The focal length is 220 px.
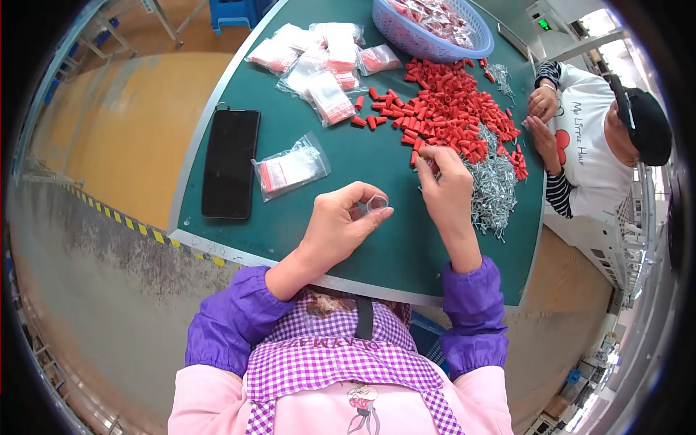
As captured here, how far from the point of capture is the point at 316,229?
0.784 feet

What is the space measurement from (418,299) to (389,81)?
39.9 cm

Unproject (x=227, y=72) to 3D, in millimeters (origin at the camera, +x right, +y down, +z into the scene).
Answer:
(-202, -262, 268)

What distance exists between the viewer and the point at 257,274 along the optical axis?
0.257 m

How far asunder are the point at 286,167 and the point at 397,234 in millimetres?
191

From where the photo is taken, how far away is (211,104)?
269mm

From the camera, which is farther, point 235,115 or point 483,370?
point 235,115

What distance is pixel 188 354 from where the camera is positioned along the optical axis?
0.191 meters

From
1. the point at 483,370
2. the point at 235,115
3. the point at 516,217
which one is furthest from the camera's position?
the point at 516,217

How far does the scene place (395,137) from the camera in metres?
0.338

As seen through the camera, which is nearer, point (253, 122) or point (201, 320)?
point (201, 320)

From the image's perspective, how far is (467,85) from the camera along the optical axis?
0.324 m

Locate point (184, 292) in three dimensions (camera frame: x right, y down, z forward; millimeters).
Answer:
(-906, 361, 955)

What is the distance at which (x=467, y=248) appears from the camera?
26.7 cm

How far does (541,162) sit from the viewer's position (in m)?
0.430

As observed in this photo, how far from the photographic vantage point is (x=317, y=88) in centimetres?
29.0

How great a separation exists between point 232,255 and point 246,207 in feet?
0.246

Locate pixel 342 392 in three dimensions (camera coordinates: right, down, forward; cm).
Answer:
(-0.5, 17.0, 18.3)

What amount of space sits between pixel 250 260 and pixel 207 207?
0.329ft

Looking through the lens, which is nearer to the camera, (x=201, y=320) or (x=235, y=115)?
(x=201, y=320)

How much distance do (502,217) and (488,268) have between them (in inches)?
7.52

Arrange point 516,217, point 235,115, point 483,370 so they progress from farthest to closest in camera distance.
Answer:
point 516,217 > point 235,115 > point 483,370

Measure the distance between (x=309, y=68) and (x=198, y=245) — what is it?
0.322 meters
